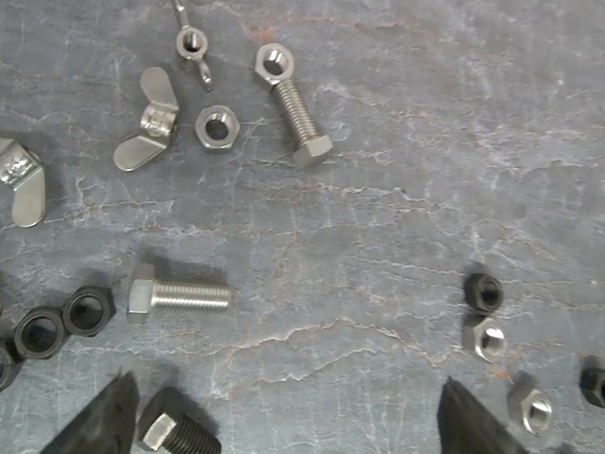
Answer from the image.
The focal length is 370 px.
### Would an arrow drawn from the gripper pointing away from the silver screw located at (155, 293) aim to the right or left?
right

### Which sits closer to the frame's right border: the shiny silver hex-head bolt located at (273, 65) or the silver screw located at (155, 293)?
the shiny silver hex-head bolt

